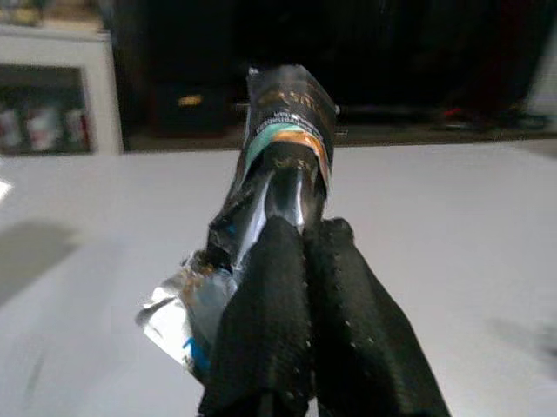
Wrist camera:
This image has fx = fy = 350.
the crumpled dark foil wrapper at (x=283, y=140)-the spot at pixel (x=305, y=74) closer to camera = The crumpled dark foil wrapper at (x=283, y=140)
depth of the spot at pixel (x=268, y=182) = 4.4in
measured depth of the spot at pixel (x=19, y=20) = 31.6in
